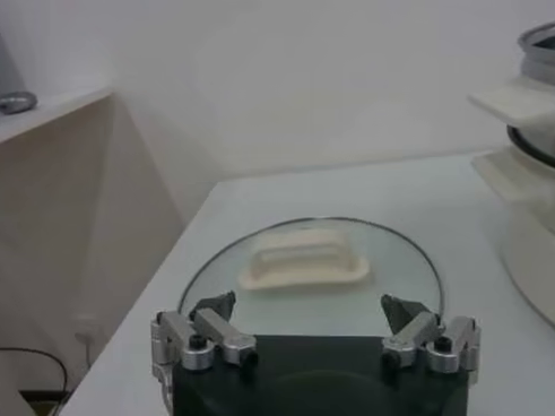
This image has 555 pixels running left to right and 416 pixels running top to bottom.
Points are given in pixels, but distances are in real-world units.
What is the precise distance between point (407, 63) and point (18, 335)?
1215 millimetres

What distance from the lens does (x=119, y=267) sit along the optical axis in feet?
2.934

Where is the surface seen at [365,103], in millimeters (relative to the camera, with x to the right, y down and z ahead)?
(150, -177, 625)

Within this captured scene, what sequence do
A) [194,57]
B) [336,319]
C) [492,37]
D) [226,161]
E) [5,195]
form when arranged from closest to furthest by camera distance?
[336,319]
[492,37]
[194,57]
[226,161]
[5,195]

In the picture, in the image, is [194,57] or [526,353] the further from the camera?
[194,57]

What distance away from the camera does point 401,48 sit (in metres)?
0.577

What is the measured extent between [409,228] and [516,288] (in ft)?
0.477

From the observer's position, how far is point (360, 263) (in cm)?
38.2

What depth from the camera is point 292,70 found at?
62.5 centimetres

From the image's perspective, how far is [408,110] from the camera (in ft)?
2.021

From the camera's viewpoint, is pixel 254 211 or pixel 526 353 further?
pixel 254 211

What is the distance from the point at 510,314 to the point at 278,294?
0.736 feet

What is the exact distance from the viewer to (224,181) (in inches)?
28.45

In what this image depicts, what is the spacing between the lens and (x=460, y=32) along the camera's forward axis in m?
0.551

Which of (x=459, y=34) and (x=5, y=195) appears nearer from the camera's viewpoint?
(x=459, y=34)

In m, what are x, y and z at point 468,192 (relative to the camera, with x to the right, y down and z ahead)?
(0.270, -0.022, 0.512)

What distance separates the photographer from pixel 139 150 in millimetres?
745

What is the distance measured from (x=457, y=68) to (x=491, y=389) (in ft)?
1.594

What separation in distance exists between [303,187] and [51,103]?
438mm

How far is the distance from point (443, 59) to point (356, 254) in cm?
38.3

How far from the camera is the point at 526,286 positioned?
1.052 ft

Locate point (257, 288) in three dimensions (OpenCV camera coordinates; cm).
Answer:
(-2.2, 9.0, 41.8)

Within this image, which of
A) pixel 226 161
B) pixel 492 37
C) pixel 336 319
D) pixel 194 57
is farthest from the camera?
pixel 226 161
